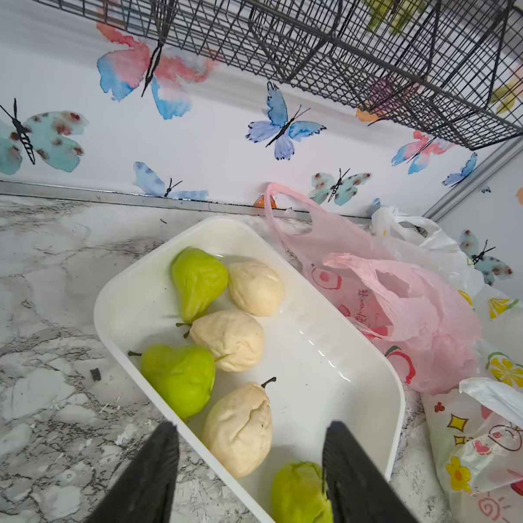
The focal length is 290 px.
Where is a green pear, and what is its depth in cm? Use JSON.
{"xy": [197, 271], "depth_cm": 36.6}
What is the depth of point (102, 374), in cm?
32.3
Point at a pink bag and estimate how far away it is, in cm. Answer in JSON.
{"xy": [412, 314], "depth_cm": 38.7}
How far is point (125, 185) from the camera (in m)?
0.47
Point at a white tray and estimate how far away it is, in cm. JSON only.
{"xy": [337, 378], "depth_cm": 44.0}
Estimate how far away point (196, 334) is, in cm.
35.1
